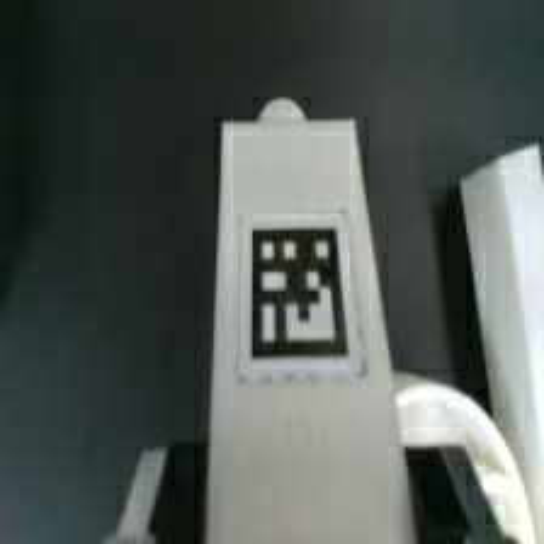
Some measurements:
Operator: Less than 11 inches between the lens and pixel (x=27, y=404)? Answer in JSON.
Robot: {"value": true}
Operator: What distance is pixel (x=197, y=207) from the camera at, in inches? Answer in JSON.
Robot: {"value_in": 7}
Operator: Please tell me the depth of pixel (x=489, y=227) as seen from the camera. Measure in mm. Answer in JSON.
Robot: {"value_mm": 187}
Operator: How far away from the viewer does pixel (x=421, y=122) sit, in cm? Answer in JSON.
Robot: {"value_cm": 20}
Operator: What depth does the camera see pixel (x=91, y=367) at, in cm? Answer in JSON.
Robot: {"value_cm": 17}
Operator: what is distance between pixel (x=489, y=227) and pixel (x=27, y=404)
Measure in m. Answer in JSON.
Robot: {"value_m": 0.22}
